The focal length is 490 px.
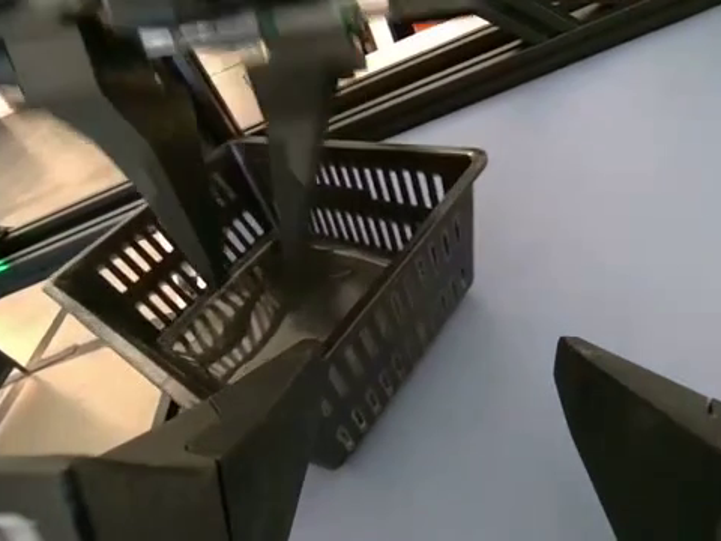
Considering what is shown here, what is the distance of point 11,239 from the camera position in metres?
0.39

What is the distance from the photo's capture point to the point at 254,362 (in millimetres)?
208

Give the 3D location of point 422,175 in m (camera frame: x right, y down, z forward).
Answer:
(0.023, -0.034, 0.175)

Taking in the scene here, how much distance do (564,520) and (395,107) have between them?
25.2 cm

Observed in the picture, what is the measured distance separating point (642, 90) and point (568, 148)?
55mm

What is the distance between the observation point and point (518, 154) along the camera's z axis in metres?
0.24

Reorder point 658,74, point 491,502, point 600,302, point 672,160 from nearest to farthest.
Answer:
point 491,502
point 600,302
point 672,160
point 658,74

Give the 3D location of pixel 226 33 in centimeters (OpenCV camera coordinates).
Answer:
(-3.9, -6.9, 14.4)

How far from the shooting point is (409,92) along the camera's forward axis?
1.016 feet

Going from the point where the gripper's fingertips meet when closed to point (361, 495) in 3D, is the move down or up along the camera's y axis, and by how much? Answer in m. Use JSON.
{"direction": "down", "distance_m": 0.048}

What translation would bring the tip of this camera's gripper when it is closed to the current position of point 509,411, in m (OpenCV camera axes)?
(0.027, 0.023, 0.035)

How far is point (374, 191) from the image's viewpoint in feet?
0.64

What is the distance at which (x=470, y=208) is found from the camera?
161 millimetres

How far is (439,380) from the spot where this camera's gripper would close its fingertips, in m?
0.06

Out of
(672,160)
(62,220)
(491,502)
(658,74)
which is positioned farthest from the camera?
(62,220)

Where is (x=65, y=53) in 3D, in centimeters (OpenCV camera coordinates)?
(-8.1, -6.0, 13.9)

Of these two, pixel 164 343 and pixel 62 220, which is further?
pixel 62 220

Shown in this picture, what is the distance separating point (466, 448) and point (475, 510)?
1.8 cm

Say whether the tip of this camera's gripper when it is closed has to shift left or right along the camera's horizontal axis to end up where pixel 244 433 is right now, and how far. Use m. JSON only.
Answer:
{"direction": "left", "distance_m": 0.033}

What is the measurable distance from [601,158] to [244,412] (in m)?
0.20

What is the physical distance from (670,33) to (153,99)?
0.28 m

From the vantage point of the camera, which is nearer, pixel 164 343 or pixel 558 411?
pixel 558 411

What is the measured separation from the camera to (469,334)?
17.1 cm

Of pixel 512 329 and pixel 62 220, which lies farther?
pixel 62 220

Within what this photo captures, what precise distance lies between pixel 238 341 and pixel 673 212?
7.33 inches

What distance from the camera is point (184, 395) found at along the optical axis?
12.7 cm

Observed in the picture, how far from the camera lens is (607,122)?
0.23 m
